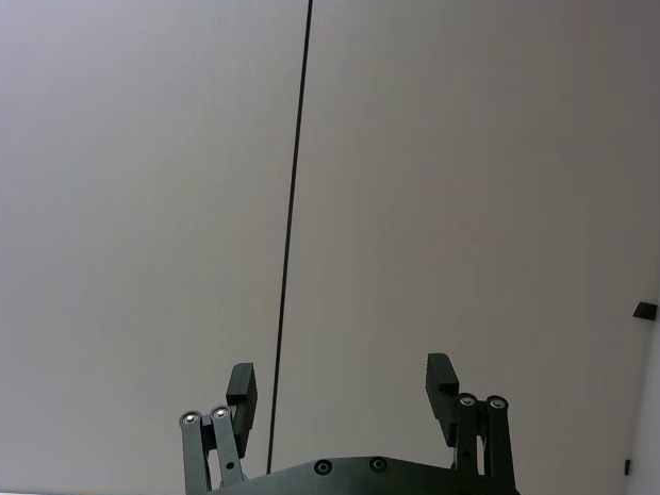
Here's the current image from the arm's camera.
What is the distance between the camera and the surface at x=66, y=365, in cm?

45.0 cm

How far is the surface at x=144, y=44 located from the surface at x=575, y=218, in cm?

48.7 cm

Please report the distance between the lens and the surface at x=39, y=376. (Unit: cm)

45.0 cm

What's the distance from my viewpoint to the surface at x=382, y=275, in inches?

17.7 in

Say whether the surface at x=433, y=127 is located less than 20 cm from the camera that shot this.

no

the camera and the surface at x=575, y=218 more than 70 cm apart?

no

